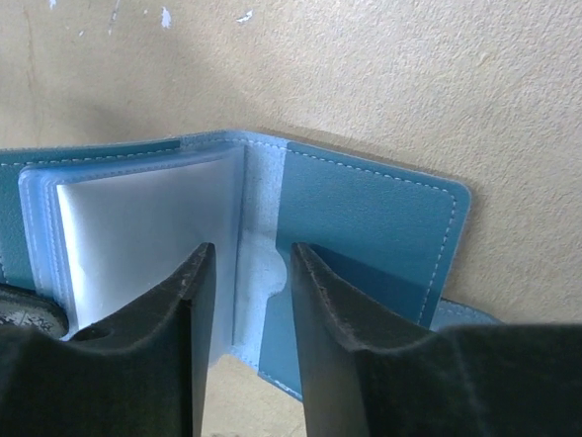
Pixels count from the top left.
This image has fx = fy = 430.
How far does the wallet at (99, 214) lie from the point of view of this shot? 0.121 m
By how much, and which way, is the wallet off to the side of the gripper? left: 0.043 m
